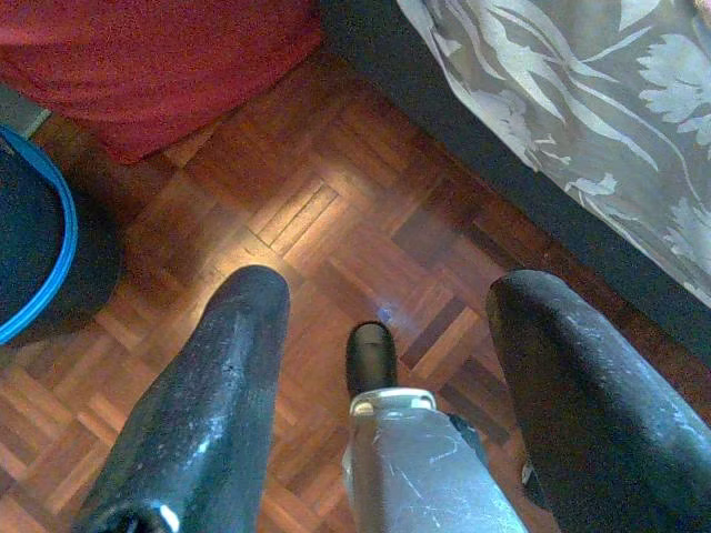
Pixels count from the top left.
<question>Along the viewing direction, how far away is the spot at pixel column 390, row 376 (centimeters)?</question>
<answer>63.0 centimeters</answer>
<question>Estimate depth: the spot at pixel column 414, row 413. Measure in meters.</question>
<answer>0.288 meters</answer>
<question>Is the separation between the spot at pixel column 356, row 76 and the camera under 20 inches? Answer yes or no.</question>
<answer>no</answer>
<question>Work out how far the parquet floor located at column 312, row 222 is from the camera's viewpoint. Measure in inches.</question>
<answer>26.3 inches</answer>
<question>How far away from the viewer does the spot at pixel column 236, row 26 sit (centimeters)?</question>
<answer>50.6 centimeters</answer>
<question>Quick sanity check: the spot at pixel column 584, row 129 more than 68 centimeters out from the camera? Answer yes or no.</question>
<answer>no</answer>
